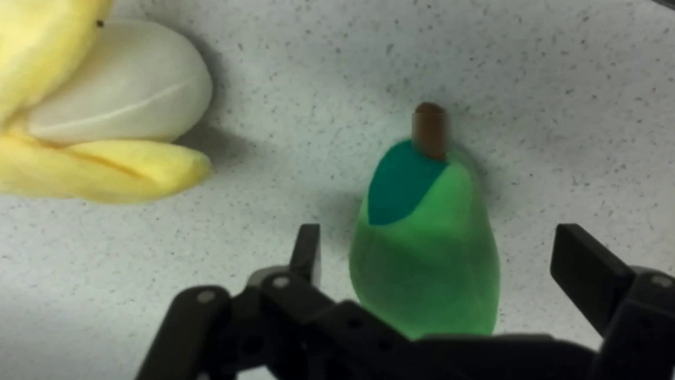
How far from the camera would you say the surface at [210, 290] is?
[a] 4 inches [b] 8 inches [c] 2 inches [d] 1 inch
a
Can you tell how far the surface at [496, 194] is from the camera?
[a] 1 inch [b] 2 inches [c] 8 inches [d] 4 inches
c
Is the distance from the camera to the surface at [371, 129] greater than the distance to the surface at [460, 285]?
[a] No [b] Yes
b
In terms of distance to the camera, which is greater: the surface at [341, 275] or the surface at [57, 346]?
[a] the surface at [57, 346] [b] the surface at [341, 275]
a
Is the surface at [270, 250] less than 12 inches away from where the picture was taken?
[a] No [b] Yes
b
